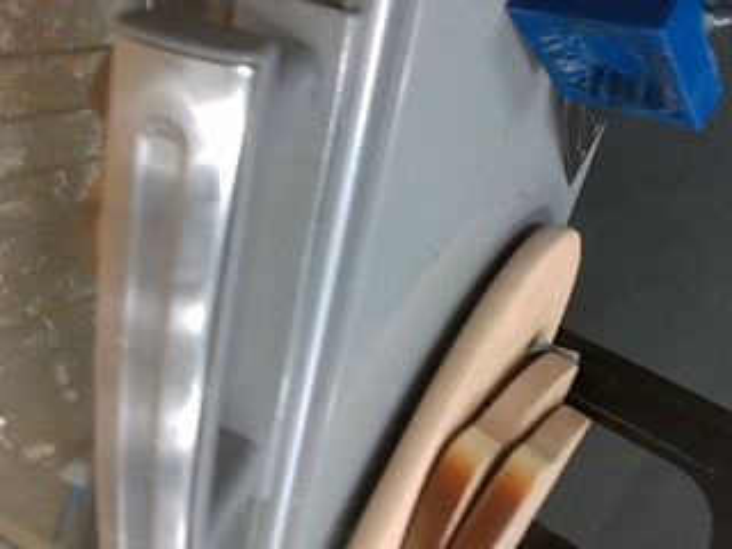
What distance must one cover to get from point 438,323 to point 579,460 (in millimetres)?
337

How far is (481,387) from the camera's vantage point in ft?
0.80

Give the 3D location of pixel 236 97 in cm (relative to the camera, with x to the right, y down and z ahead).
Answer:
(-1.9, -2.3, 9.4)

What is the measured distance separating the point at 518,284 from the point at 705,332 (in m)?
0.26

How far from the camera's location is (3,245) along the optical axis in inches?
11.47

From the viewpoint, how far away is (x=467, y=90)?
17.0 cm

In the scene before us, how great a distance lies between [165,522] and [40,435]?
187mm

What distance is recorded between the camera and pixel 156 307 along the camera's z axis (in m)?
0.11

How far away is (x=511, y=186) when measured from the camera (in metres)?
0.23

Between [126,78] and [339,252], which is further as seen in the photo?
[339,252]

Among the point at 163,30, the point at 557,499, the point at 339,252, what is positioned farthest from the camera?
the point at 557,499

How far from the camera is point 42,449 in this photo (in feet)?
0.94

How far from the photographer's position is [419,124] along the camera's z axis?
0.16 metres

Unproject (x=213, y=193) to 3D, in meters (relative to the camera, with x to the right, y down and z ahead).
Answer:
(-0.023, -0.011, 0.099)

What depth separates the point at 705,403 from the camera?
11.96 inches

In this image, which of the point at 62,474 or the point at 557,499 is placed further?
the point at 557,499

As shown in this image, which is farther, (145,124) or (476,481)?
(476,481)

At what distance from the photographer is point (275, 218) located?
0.509 feet

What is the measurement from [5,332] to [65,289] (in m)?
0.03

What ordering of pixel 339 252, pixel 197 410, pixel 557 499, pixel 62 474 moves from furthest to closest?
1. pixel 557 499
2. pixel 62 474
3. pixel 339 252
4. pixel 197 410

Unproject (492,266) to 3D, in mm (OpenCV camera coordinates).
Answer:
(42, -2, 250)

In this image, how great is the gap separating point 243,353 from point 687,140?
338 mm

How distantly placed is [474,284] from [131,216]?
0.15 meters
